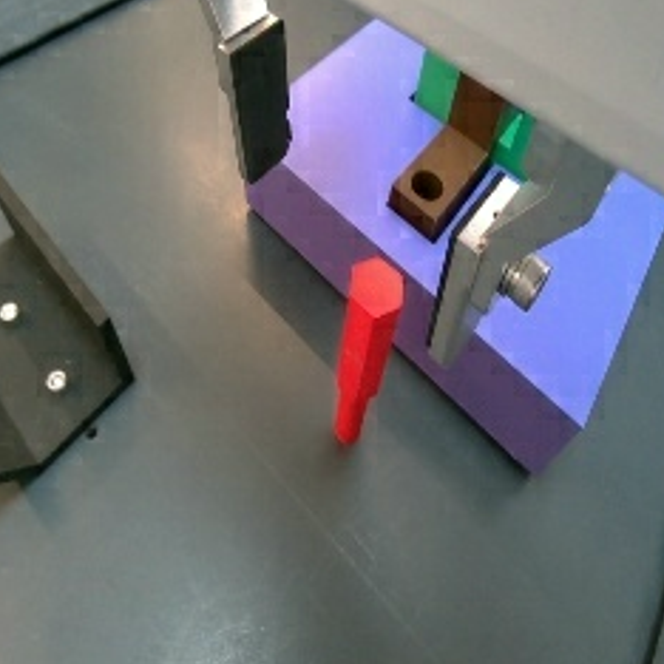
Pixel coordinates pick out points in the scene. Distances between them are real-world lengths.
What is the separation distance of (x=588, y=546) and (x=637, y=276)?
11.6 centimetres

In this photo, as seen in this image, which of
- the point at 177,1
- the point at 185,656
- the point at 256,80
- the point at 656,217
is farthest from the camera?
the point at 177,1

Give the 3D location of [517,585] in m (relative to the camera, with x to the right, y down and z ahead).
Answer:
(0.095, 0.097, 0.227)

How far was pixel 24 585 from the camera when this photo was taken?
205 millimetres

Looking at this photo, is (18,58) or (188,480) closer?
(188,480)

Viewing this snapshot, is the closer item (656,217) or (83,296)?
(83,296)

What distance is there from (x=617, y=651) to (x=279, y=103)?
9.75 inches

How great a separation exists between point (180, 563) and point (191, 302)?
12.0 cm

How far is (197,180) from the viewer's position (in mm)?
327

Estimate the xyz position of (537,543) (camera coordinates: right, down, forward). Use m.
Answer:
(0.110, 0.085, 0.237)

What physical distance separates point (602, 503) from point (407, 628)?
0.126 metres

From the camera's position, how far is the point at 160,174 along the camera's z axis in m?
0.326

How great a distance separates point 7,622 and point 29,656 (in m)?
0.017

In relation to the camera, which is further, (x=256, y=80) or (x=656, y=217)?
(x=656, y=217)

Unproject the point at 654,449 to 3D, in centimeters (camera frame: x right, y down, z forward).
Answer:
(19.4, 5.3, 26.8)

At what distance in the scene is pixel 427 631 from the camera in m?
0.214

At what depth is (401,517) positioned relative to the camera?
236 millimetres

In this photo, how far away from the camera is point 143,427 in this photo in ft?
0.799

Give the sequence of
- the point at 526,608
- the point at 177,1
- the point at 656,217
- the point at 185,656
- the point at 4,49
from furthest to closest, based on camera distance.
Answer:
the point at 177,1, the point at 4,49, the point at 656,217, the point at 526,608, the point at 185,656

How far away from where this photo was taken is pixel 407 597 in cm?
22.0

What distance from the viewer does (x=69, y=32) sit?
39.1 centimetres

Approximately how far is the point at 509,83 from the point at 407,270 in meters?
0.170

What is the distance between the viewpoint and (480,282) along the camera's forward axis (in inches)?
4.43
